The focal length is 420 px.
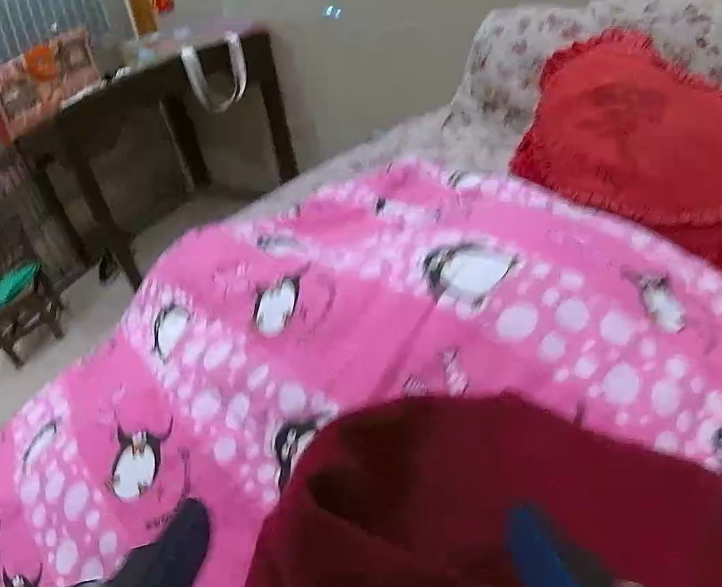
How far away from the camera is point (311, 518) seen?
0.137 m

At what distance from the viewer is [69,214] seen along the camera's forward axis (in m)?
1.647

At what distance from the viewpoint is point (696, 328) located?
0.192m

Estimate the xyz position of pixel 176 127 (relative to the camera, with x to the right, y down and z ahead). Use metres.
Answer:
(-0.964, -0.954, 2.007)

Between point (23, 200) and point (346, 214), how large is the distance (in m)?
1.865

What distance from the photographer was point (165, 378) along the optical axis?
0.259m

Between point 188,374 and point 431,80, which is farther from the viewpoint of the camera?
point 431,80

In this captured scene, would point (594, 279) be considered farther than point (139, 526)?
Yes

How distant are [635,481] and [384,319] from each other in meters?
0.148

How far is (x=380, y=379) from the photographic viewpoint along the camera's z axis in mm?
199

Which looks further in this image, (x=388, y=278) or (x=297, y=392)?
(x=388, y=278)

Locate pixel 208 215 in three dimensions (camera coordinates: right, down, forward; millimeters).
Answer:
(-729, -406, 1942)

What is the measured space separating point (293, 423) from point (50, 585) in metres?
0.192

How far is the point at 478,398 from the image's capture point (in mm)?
154

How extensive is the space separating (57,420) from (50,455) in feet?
0.160

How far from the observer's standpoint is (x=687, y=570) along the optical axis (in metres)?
0.094

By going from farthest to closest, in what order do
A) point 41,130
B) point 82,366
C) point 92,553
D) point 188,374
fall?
point 41,130, point 82,366, point 188,374, point 92,553

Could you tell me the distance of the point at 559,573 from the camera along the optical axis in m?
0.069

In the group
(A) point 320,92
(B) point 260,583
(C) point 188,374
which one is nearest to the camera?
(B) point 260,583

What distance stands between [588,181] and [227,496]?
1.676 feet

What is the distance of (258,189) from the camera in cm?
197.4

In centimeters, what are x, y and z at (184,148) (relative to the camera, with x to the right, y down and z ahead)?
(-94.6, -84.4, 209.0)

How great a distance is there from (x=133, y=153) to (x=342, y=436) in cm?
225.1
